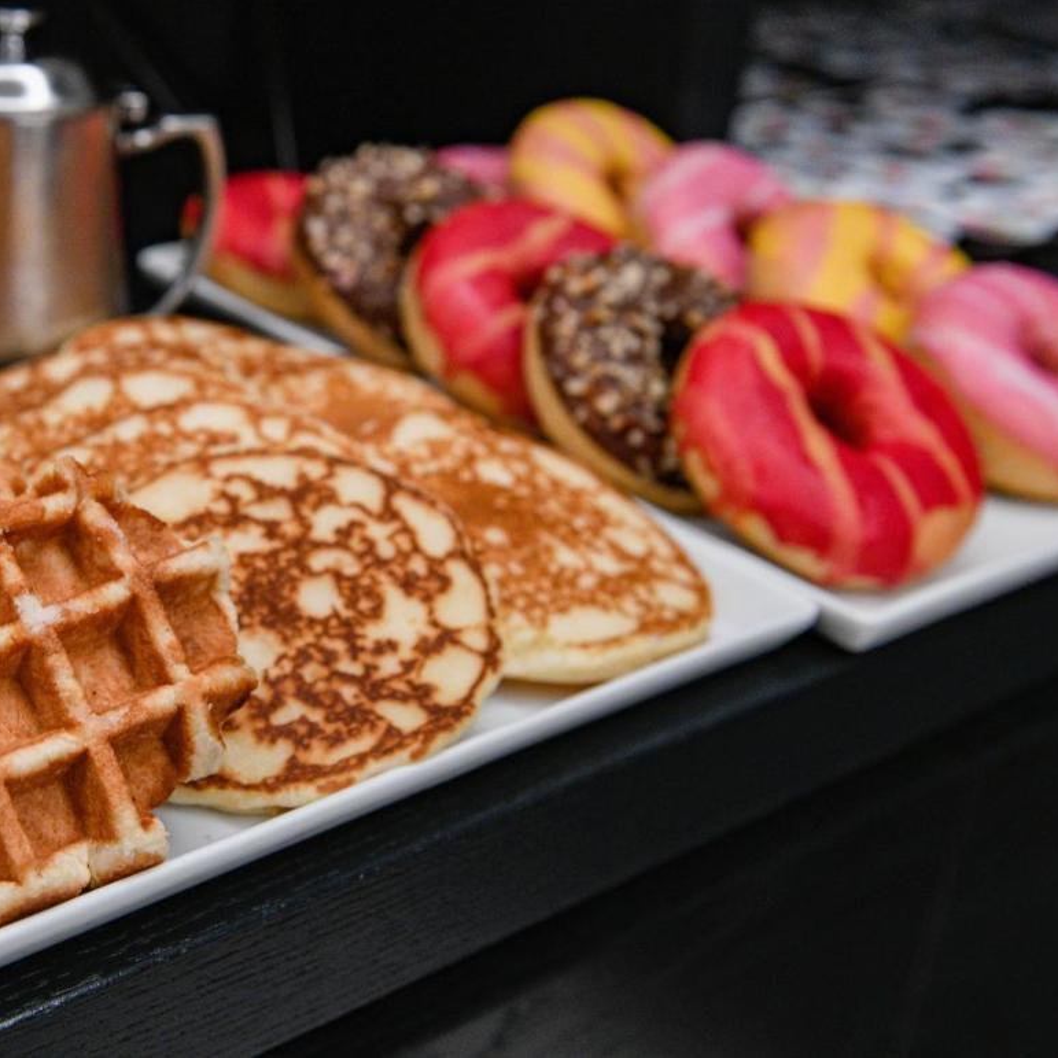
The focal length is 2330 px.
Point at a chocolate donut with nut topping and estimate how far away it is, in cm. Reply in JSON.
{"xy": [618, 362], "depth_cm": 66.4}
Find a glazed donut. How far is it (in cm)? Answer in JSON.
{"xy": [824, 446], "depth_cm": 62.5}
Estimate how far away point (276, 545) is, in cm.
56.6
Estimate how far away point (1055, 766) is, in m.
0.685
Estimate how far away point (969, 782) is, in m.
0.656
